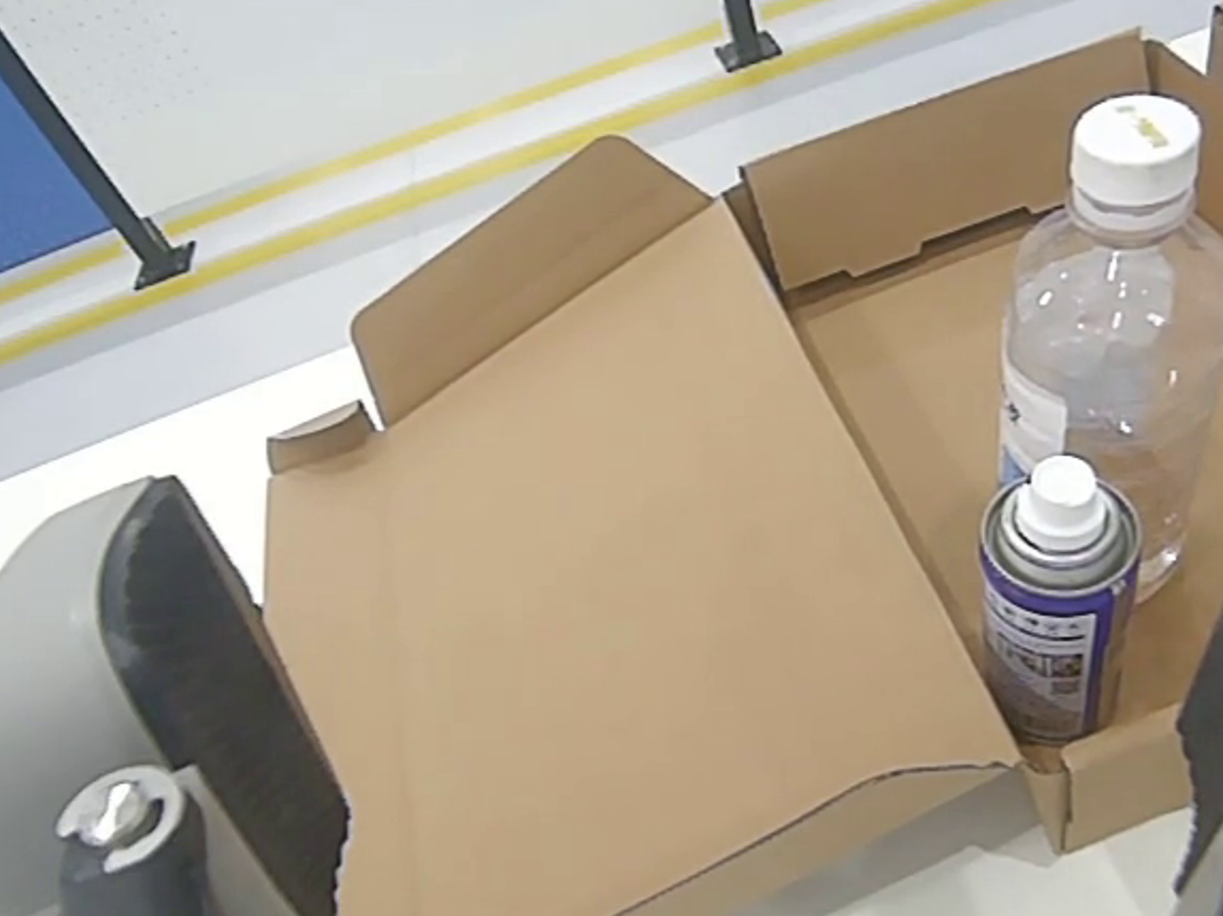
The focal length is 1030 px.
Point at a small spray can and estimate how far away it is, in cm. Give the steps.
Position in the image: (1060, 546)
Opposite edges: (985, 599), (1132, 599)
Apparent size = 1132 − 985 = 147 px
Actual size ≈ 4.0 cm
Distance = focal length × actual size / apparent size = 1030 × 4.0 / 147 = 28.0 cm
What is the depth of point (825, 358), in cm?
48.3
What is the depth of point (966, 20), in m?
2.279
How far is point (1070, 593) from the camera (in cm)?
27.9
